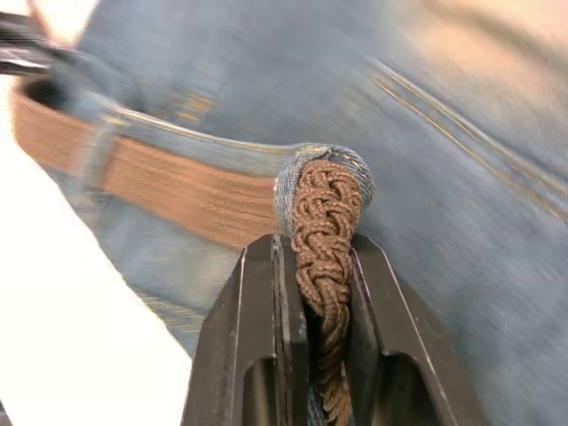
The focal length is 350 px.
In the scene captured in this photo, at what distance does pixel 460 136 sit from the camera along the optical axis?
12.2cm

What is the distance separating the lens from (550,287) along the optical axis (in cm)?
9.7

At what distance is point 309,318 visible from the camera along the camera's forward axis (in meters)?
0.066

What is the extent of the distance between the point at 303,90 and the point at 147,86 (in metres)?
0.108

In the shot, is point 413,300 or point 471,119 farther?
point 471,119

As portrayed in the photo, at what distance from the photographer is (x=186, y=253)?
0.432 feet

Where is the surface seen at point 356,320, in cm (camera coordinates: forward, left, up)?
(6.4, -1.3, -2.1)

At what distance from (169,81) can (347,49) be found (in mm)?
112

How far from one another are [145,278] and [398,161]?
112mm

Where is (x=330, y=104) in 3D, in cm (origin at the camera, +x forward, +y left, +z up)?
(15.1, -2.0, 4.5)

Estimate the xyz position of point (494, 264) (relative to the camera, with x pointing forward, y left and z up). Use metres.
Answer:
(0.105, -0.065, -0.017)

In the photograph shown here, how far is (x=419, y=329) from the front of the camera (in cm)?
6.0

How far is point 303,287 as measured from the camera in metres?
0.066

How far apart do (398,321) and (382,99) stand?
4.12 inches

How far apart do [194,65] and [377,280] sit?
18.0 cm

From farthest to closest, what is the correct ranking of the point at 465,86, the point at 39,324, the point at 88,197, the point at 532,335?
the point at 39,324, the point at 88,197, the point at 465,86, the point at 532,335

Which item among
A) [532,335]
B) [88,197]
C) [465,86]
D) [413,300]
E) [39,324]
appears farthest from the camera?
[39,324]

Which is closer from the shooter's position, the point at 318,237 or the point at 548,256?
the point at 318,237

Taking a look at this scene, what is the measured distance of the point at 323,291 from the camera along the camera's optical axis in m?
0.065

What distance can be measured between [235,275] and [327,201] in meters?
0.027

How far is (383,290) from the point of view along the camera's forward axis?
0.065 metres

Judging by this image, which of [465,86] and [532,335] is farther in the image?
[465,86]

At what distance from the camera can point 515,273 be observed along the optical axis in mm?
102
